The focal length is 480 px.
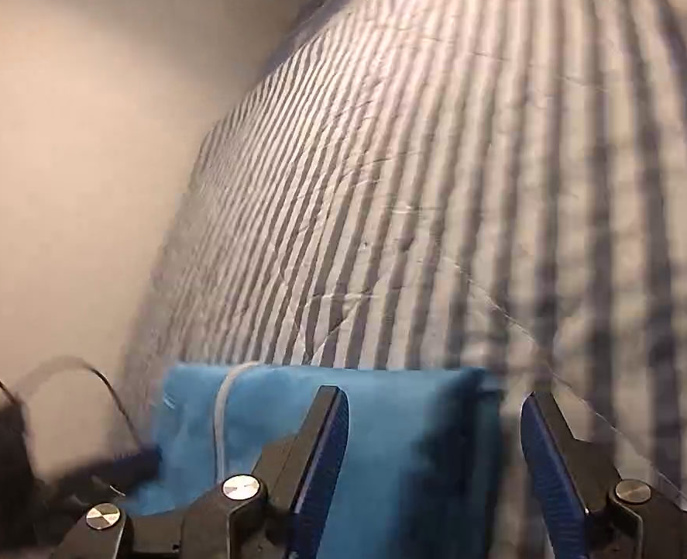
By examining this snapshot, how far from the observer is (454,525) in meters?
0.142

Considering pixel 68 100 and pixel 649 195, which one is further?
pixel 68 100

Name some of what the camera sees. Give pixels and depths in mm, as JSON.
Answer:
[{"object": "garment", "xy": [362, 446], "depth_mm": 170}]

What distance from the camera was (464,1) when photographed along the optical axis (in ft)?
0.964

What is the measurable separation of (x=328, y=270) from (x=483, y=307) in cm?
12.5

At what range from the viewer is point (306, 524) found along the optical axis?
8.1cm

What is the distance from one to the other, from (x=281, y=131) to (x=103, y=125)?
16.06 inches

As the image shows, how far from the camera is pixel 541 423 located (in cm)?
9.5

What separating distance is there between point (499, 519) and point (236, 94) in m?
0.871

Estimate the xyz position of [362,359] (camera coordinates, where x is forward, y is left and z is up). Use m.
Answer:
(0.230, -0.009, -0.039)

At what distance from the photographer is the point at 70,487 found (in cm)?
32.5

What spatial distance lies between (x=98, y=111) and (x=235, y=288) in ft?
1.711

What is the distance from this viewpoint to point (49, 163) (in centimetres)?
63.9

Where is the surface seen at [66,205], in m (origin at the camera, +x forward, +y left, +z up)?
(0.653, 0.442, 0.109)

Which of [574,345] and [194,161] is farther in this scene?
[194,161]

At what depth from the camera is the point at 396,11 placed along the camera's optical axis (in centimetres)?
39.0

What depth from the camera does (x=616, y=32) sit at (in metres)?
0.169
